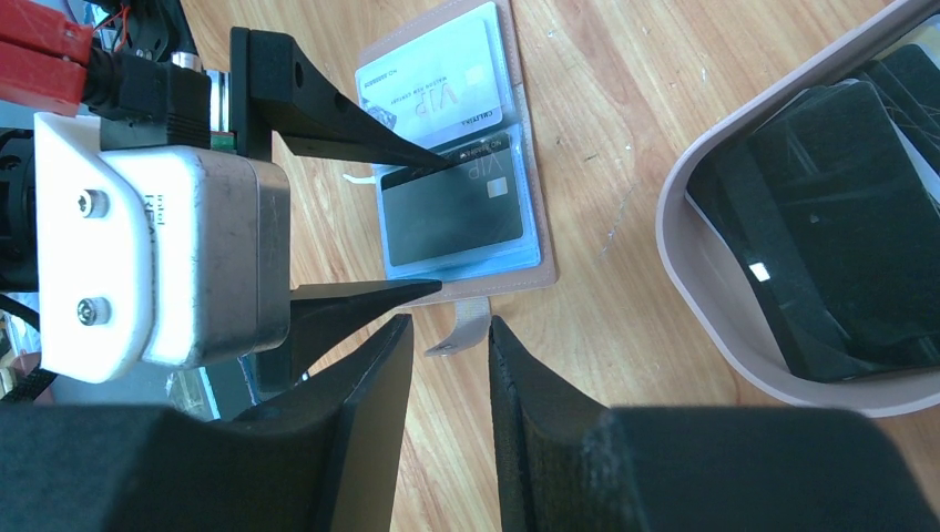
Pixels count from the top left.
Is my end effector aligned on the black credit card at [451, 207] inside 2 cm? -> no
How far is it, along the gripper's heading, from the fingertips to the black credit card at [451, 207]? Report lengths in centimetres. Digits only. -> 10.4
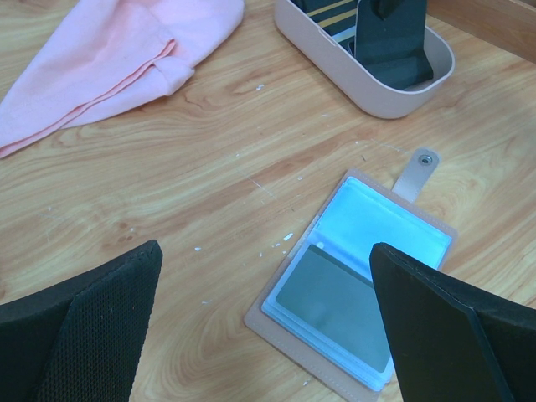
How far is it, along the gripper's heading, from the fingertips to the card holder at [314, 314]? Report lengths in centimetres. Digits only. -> 2.1
